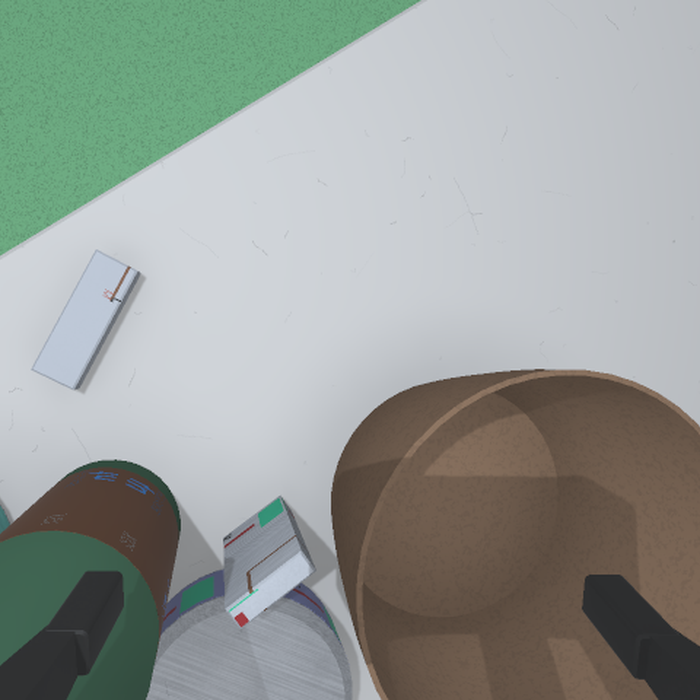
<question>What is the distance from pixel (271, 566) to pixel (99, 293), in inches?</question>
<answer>4.9</answer>
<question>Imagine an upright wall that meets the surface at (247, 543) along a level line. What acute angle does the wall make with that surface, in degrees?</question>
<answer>0</answer>
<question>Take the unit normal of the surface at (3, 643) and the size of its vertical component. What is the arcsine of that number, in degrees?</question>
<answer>28</answer>
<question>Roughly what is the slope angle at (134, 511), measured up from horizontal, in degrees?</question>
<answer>90</answer>
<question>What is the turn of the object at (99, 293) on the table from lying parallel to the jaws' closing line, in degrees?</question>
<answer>63</answer>
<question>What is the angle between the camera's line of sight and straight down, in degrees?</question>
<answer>13</answer>
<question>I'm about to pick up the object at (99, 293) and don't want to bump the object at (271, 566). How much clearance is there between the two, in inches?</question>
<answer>3.5</answer>
